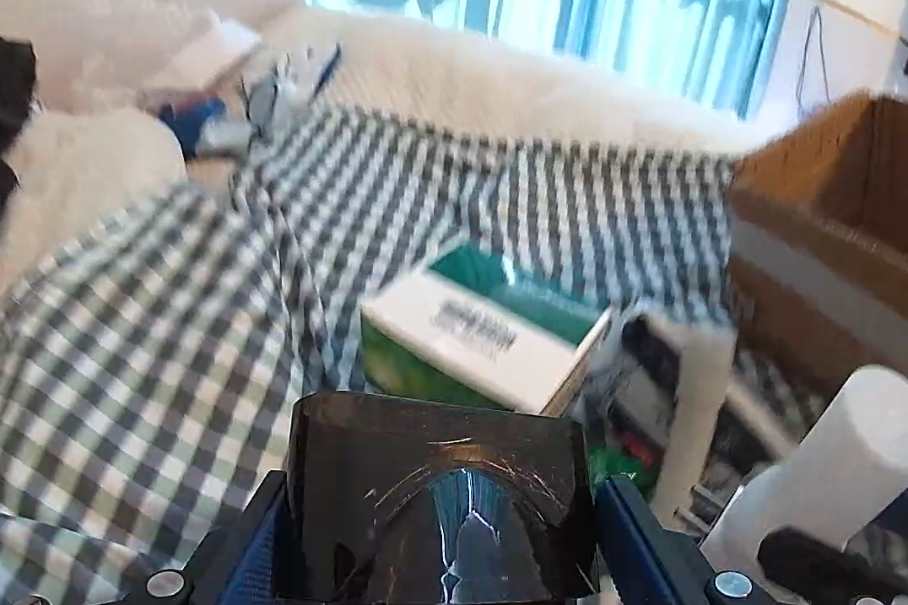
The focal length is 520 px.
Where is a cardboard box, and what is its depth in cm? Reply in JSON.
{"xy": [465, 327], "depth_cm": 21.9}
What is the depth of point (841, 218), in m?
0.355
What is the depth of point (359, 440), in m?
0.102
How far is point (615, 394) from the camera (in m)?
0.258
